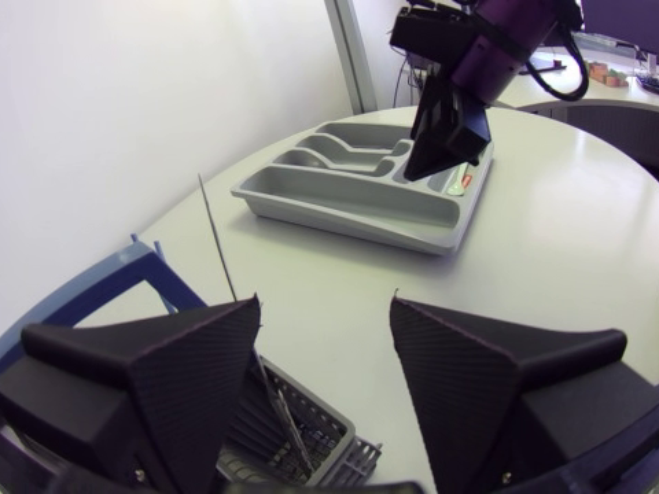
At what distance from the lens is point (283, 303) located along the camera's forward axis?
1.147ft

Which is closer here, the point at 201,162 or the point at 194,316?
the point at 194,316

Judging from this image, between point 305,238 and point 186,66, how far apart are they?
53.7 cm

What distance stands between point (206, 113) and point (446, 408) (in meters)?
0.787

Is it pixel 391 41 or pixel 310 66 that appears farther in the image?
pixel 310 66

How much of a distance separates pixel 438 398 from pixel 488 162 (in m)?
0.442

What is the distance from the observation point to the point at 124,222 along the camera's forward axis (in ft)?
1.874

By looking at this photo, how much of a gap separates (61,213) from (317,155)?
53.1cm

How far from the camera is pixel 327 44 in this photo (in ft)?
3.151

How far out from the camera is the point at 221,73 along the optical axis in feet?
2.214

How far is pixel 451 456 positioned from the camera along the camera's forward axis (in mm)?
61

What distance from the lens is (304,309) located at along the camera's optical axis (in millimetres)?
337

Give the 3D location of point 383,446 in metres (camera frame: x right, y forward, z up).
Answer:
(0.043, 0.205, -0.157)

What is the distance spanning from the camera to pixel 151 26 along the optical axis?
48.2 centimetres

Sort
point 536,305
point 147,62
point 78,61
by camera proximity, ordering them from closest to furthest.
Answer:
point 536,305
point 78,61
point 147,62

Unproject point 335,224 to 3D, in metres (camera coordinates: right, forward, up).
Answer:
(0.008, 0.401, 0.029)

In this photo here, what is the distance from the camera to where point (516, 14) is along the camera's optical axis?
0.132 m
